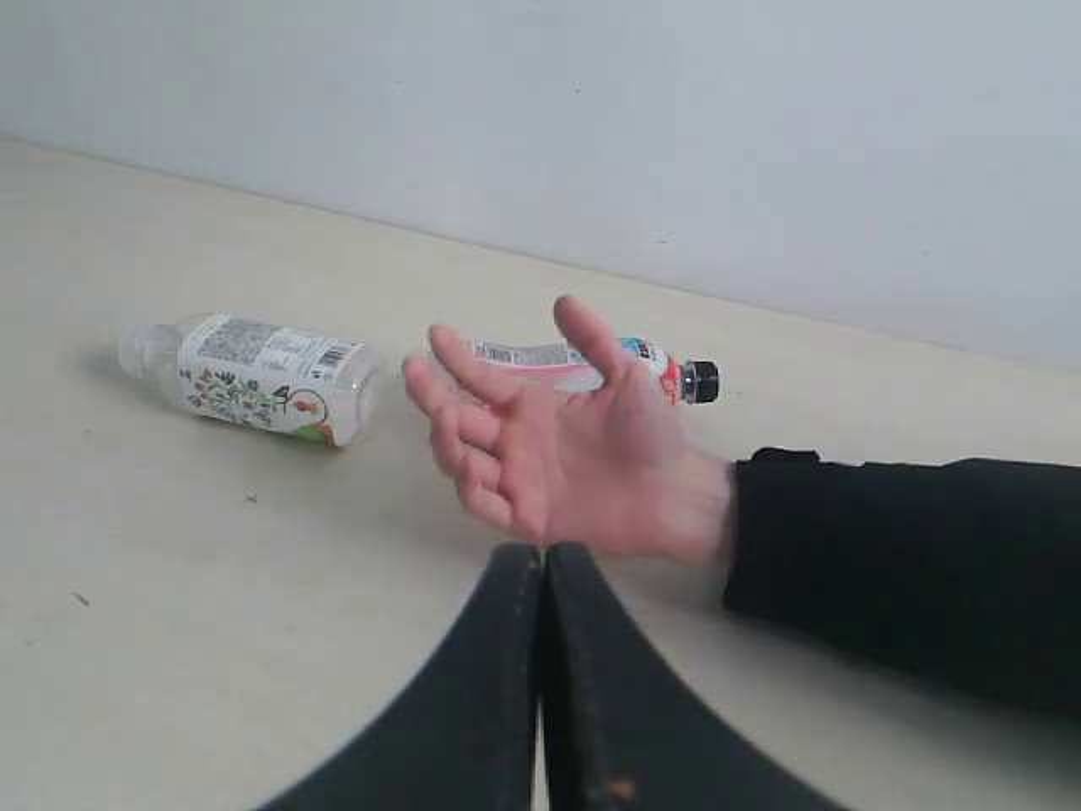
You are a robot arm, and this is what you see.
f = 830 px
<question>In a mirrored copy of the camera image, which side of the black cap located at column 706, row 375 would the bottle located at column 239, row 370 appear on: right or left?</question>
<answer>right</answer>
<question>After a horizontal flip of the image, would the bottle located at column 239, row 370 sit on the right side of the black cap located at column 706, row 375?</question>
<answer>yes</answer>
